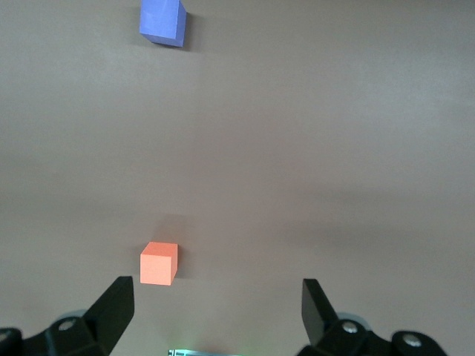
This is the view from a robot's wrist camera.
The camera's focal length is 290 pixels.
How far am I from the orange block at <159, 263>, measured at the fingertips? No need to be exact. Reply in plain English.
Answer: Straight-line range from the fingertips to the orange block at <159, 263>: 43 cm.
Which way must you shift to be aligned with the purple block at <162, 23>: left or right? Use a full sentence.
Answer: The purple block at <162, 23> is positioned to the gripper's left.
Tell me the distance from the viewpoint to the purple block at <162, 23>. No need to be exact. Use a full sentence.
Answer: The photo places the purple block at <162, 23> at a depth of 46 cm.
In the gripper's own coordinates, how far up or down is the purple block at <162, 23> from its approach axis? No need to be exact. Use a full sentence.
Answer: Aligning the fingers with the purple block at <162, 23>, as seen in the wrist camera, takes a vertical move of 27 cm up.
